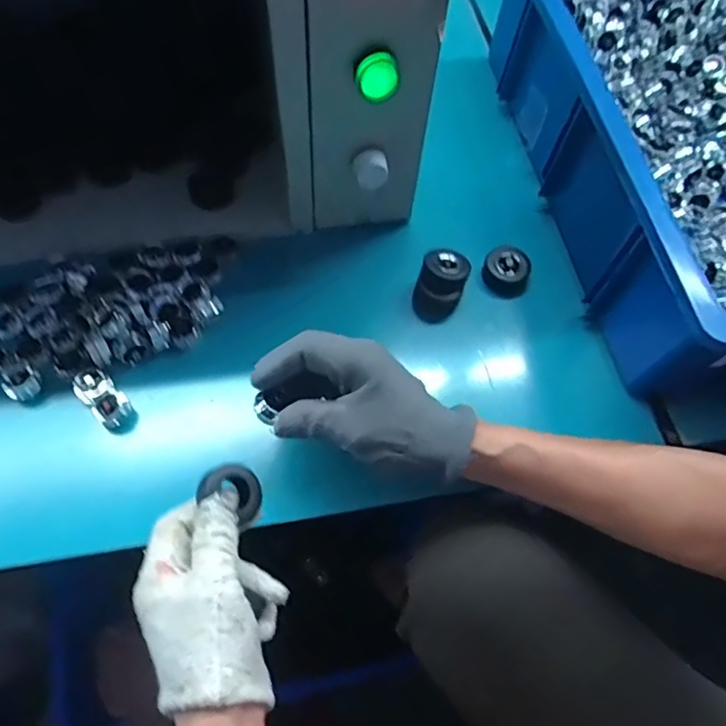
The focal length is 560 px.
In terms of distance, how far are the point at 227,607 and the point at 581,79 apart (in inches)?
16.96

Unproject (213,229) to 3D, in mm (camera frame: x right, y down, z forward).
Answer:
(-127, -111, 480)

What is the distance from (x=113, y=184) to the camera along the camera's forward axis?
52.3 cm

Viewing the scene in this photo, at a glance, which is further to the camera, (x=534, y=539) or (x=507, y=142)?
(x=507, y=142)

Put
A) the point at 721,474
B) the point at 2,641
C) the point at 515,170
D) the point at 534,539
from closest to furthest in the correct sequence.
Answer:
1. the point at 721,474
2. the point at 534,539
3. the point at 515,170
4. the point at 2,641

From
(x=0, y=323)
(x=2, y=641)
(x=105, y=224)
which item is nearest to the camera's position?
(x=0, y=323)

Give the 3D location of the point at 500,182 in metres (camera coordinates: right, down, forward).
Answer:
(0.131, -0.170, 0.562)

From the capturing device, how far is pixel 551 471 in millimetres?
334

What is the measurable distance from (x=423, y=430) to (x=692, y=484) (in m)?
0.159

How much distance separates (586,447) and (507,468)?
50 mm

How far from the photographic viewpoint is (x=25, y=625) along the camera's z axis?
651mm

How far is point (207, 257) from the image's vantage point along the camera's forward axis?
46.5 centimetres

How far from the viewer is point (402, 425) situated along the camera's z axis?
32.4 cm

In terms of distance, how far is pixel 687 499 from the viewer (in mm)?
323

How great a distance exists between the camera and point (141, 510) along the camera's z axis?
0.370m

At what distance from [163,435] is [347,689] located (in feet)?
1.746

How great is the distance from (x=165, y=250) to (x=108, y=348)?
0.103 m

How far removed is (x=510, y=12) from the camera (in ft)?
1.856

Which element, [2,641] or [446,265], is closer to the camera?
[446,265]

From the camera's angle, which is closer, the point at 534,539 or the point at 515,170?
the point at 534,539

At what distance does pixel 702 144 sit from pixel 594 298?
0.222 m

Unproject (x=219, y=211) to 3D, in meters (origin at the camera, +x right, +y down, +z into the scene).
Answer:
(-0.124, -0.128, 0.490)

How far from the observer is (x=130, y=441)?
0.400 m
